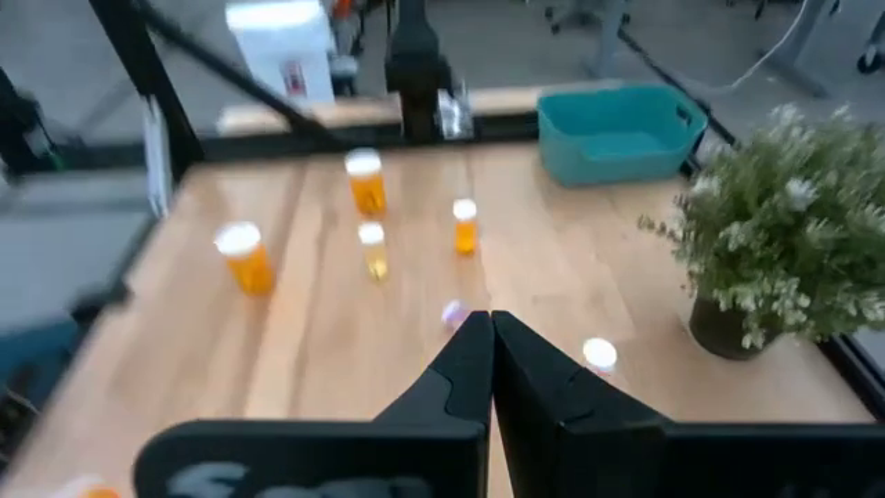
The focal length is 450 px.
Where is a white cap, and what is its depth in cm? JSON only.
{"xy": [238, 237], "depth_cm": 46.9}
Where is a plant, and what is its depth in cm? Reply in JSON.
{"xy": [776, 234], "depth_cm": 30.2}
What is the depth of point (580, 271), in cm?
49.9
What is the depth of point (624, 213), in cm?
56.7
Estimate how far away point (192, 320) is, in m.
0.47
